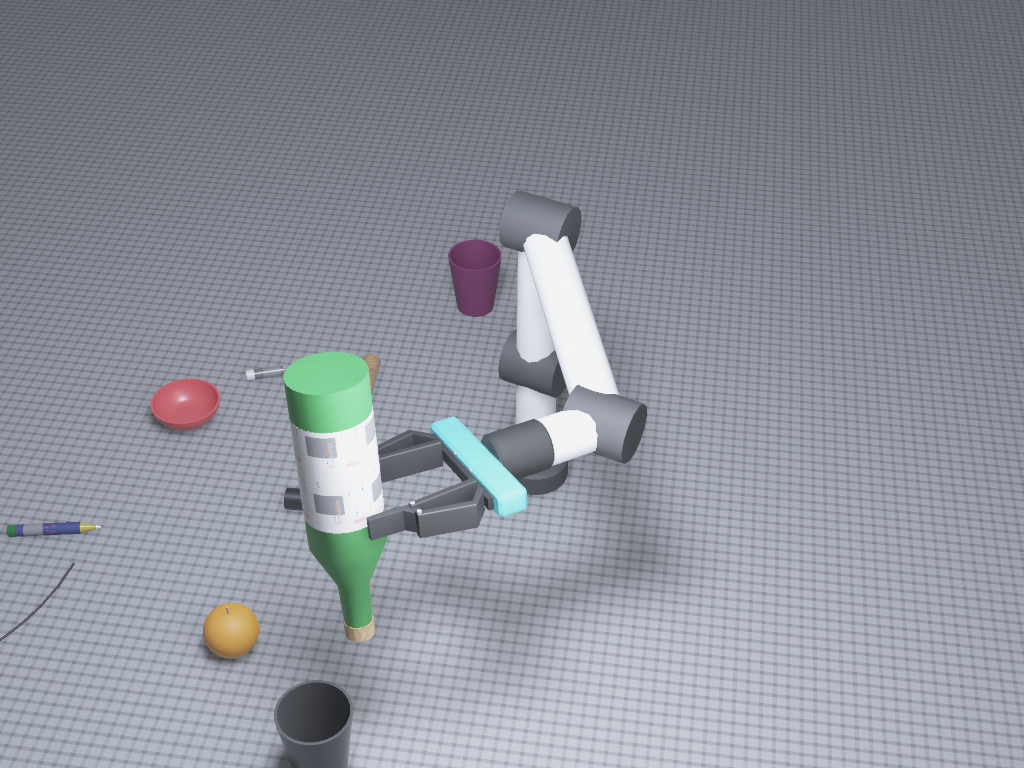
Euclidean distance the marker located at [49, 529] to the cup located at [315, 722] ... 1.5 feet
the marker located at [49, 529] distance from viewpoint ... 5.8 feet
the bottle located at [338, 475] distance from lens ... 4.4 feet
